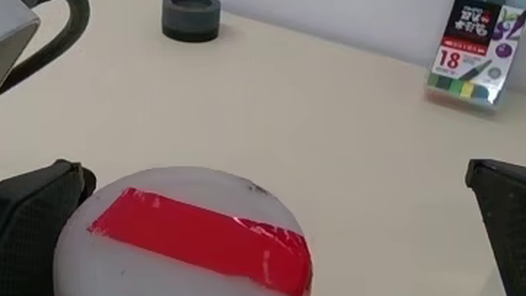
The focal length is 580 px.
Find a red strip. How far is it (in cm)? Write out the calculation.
Location: (236, 247)
Edges: (122, 193), (308, 294)
Size in the image = √((308 − 122)² + (294 − 193)²) = 212 px
Physical size ≈ 3.2 cm
Depth = focal length × physical size / size in the image = 580 × 3.2 / 212 = 8.8 cm
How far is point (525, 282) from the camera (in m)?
0.08
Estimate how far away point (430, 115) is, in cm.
50.9
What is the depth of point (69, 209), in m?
0.09
